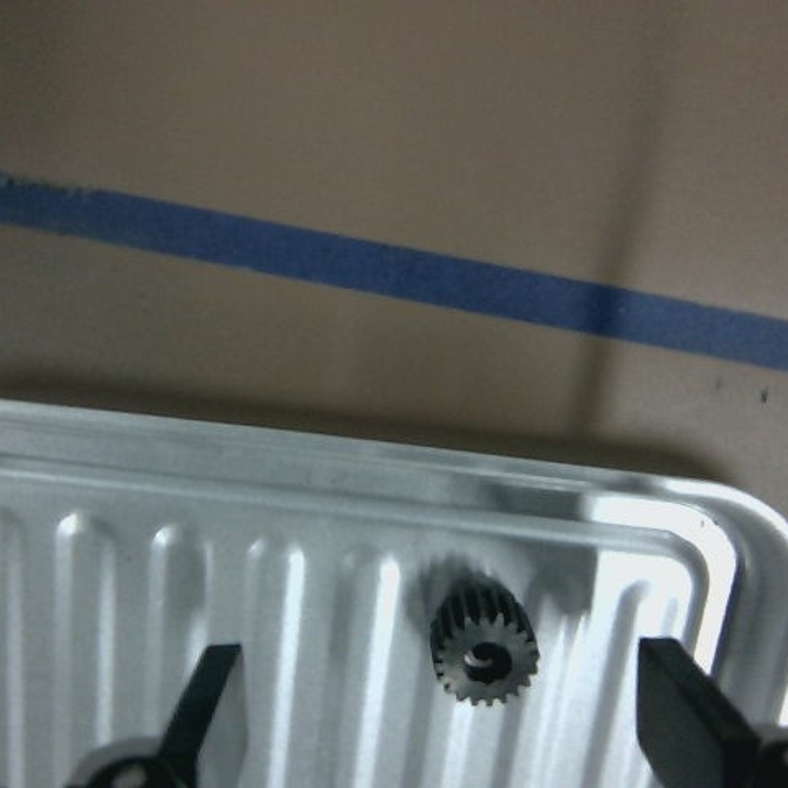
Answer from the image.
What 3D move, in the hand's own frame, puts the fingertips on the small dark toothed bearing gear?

0.9 cm to the right; 0.9 cm up; 0.5 cm back.

